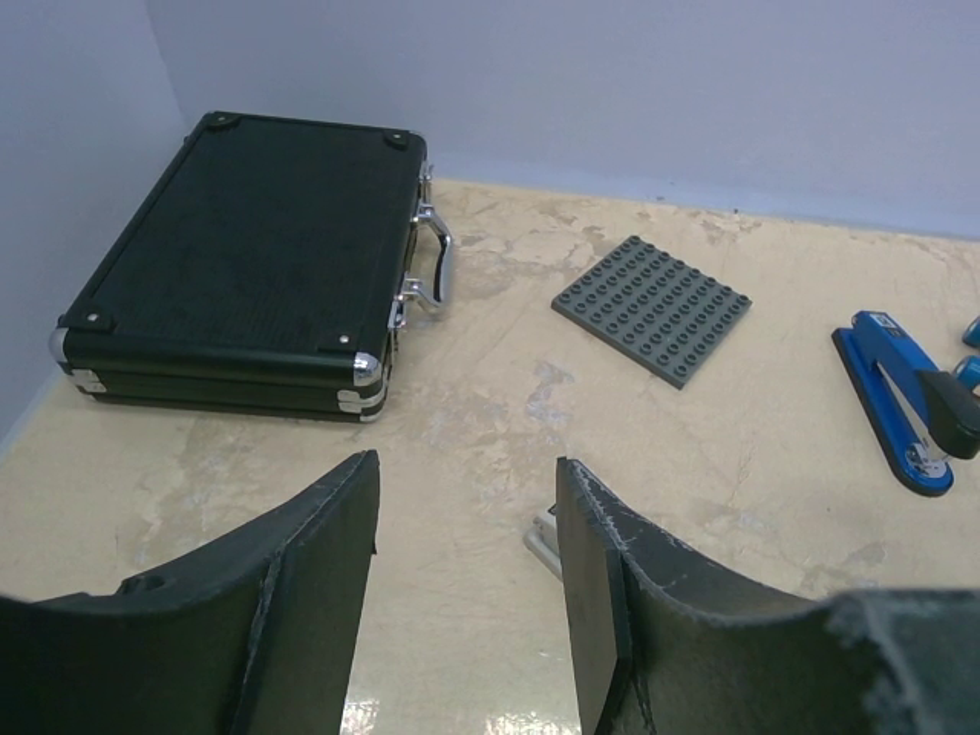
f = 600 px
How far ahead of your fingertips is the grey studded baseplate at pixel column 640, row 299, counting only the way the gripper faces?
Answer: 30.2 centimetres
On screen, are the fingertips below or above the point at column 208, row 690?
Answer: above
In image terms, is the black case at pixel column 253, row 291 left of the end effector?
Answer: yes
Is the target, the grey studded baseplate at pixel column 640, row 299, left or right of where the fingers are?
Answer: right
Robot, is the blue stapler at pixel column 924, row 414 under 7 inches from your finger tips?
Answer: no
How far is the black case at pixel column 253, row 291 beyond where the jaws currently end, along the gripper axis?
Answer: 22.8 centimetres
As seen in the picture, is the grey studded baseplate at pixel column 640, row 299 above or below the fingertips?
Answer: above
